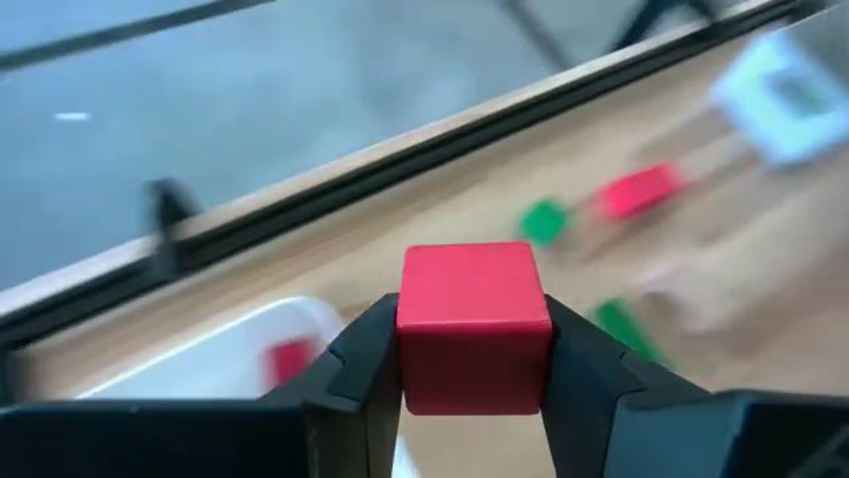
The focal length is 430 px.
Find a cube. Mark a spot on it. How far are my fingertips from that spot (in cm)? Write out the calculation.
Where the fingertips would meet: at (467, 318), depth ≈ 11.0 cm
Cube: at (472, 323), depth ≈ 8.3 cm
Forward = object depth - fingertip depth = 8.3 - 11.0 = -2.7 cm
Right of the fingertips ≈ -0.1 cm
Down from the fingertips ≈ -0.4 cm
Total distance = √(forward² + right² + down²) = √((-2.7)² + (-0.1)² + (-0.4)²) = 2.7 cm
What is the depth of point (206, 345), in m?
0.241
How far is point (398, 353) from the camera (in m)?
0.089
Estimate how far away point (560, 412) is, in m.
0.080
